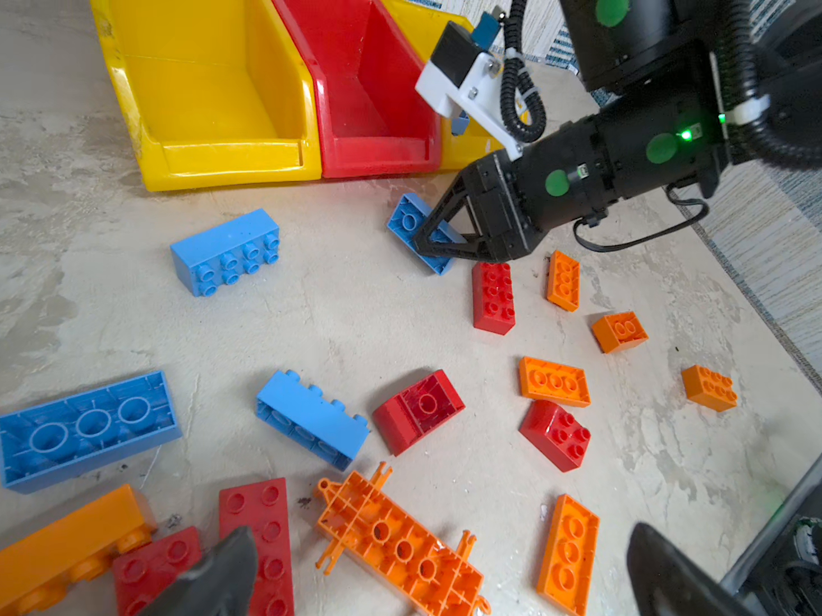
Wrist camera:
| L/R of the orange brick seen at [19, 582] w.r.t. gripper | Left. |
| the orange brick seen at [19, 582] offset above or below gripper aim (wrist camera) | 5.7 cm down. |
| the orange brick seen at [19, 582] forward offset from fingertips along the approach axis | 2.3 cm. |
